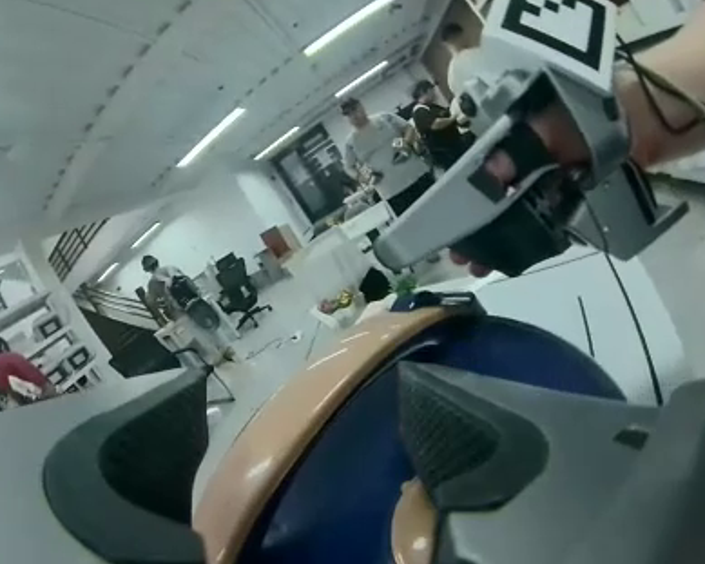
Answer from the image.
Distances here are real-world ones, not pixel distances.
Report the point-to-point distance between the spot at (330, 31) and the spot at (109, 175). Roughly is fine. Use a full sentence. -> As the crow flies, the spot at (330, 31) to the spot at (109, 175) is 326 cm.
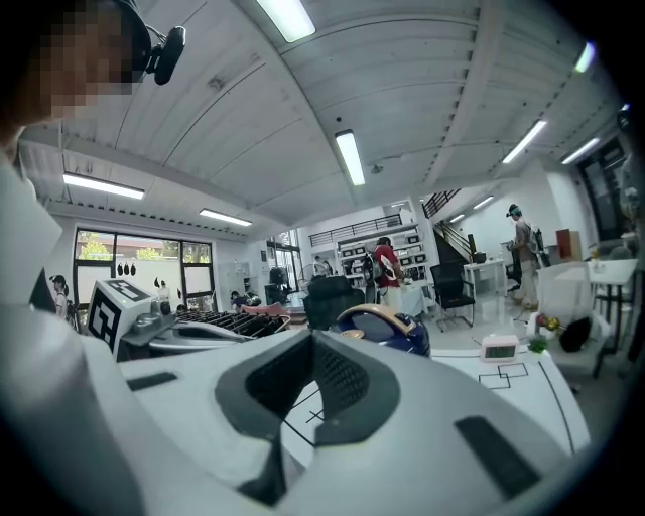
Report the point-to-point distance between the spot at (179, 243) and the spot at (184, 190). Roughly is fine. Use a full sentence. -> As the crow flies, the spot at (179, 243) to the spot at (184, 190) is 215 cm.
